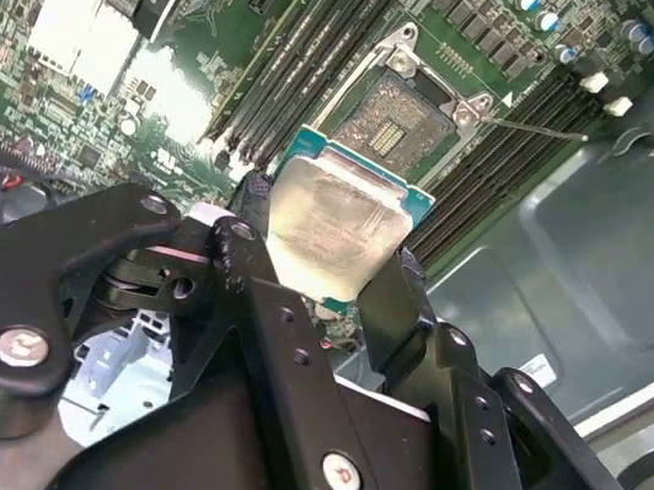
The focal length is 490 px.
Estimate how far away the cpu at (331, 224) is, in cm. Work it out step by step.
Actual size: about 4.1 cm
Opposite edges: (270, 189), (388, 257)
Apparent size = sqrt((388 - 270)^2 + (257 - 189)^2) = 136 px
Distance from the camera = focal length * actual size / apparent size = 490 * 4.1 / 136 = 14.8 cm
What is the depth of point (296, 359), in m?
0.079
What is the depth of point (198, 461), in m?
0.062
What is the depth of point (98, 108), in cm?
27.0
